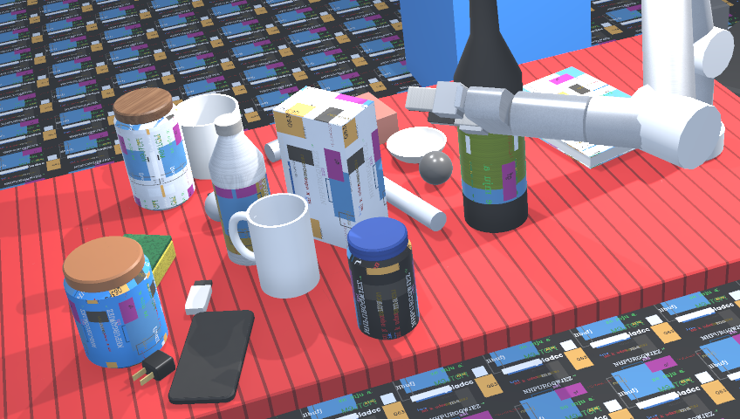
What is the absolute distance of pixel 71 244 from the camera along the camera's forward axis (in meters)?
1.396

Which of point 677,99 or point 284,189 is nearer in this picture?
point 677,99

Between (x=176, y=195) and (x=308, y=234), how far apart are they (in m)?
0.270

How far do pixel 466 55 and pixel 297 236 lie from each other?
26.9cm

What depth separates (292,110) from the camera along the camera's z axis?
1.261 metres

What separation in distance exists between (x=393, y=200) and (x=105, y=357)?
399 millimetres

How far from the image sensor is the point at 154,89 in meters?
1.415

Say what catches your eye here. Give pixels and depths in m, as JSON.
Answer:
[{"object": "bottle", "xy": [236, 179], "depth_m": 1.251}, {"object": "box", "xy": [332, 160], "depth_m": 1.255}]

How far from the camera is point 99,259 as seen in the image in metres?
1.151

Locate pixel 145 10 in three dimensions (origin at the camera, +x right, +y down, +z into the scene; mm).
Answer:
(-795, -702, 3975)

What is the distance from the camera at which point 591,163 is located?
55.39 inches

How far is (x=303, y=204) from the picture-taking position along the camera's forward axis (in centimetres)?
124.4

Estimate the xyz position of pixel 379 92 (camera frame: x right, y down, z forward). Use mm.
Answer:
(26, -336, 3237)

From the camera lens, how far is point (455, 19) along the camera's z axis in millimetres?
2777

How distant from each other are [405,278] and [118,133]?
0.463m

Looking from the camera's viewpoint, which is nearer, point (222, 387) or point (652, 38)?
point (652, 38)

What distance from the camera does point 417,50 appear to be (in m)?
3.175
